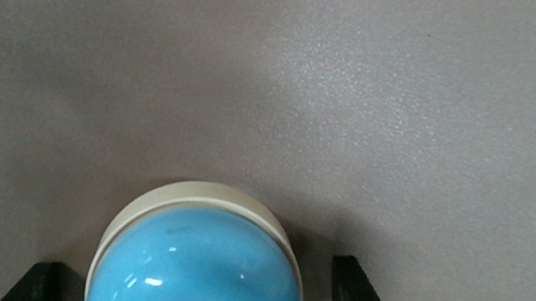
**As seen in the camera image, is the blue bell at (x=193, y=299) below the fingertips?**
yes

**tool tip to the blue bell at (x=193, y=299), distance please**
5.8 cm

